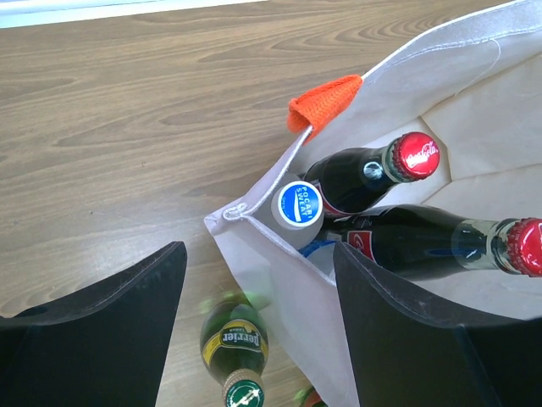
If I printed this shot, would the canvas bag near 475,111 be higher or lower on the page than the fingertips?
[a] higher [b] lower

a

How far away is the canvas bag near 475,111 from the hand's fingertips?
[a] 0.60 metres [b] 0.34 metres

b

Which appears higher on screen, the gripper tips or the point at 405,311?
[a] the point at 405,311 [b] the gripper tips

b

